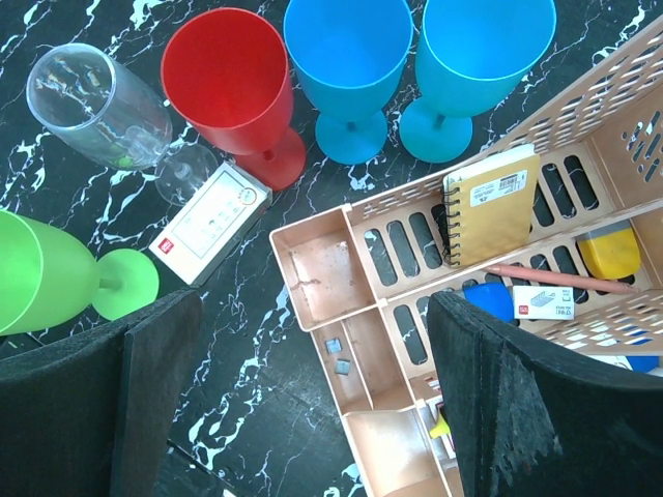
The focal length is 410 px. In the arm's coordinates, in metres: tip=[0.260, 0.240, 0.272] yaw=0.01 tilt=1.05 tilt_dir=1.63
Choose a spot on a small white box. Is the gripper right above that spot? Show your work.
Small white box: at (210, 225)
Where the gripper would land: (341, 311)
Gap right in the picture: about -0.121 m
Gap up in the picture: about 0.081 m
Picture right, in the arm's axes = (cos(yaw), sin(yaw)) = (cos(0.01), sin(0.01)) = (1.000, 0.010)
Picture up, in the arm's axes = (-sin(yaw), cos(yaw)) = (-0.010, 1.000)
Move = gap right * picture right + gap up * picture up = -0.121 * (1.000, 0.010) + 0.081 * (-0.010, 1.000) = (-0.122, 0.080) m
Goal = tip + move = (0.260, 0.240) + (-0.122, 0.080) = (0.138, 0.320) m
Distance to move = sqrt((-0.122)^2 + 0.080^2) = 0.146 m
Lined up (within 0.02 m)? 0.146 >= 0.02, so no
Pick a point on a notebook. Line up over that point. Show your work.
Notebook: at (489, 194)
Where the gripper would land: (341, 311)
Gap right in the picture: about 0.127 m
Gap up in the picture: about 0.095 m
Picture right, in the arm's axes = (cos(yaw), sin(yaw)) = (cos(0.01), sin(0.01)) = (1.000, 0.010)
Picture up, in the arm's axes = (-sin(yaw), cos(yaw)) = (-0.010, 1.000)
Move = gap right * picture right + gap up * picture up = 0.127 * (1.000, 0.010) + 0.095 * (-0.010, 1.000) = (0.126, 0.096) m
Goal = tip + move = (0.260, 0.240) + (0.126, 0.096) = (0.386, 0.336) m
Distance to move = sqrt(0.126^2 + 0.096^2) = 0.158 m
Lined up before the move (within 0.02 m)? 0.158 >= 0.02, so no
